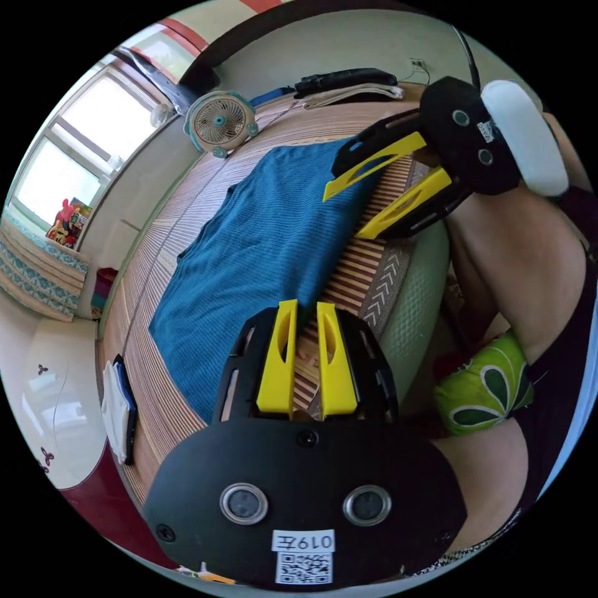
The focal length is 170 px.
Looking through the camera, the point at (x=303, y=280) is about 0.27 meters away.
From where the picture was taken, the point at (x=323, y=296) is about 0.29 meters away.
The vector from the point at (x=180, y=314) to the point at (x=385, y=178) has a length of 0.58 meters.
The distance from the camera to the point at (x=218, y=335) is 0.32 meters.
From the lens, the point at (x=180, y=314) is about 0.38 meters away.
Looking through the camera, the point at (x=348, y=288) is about 0.28 meters away.
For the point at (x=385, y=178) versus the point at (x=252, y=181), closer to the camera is the point at (x=385, y=178).
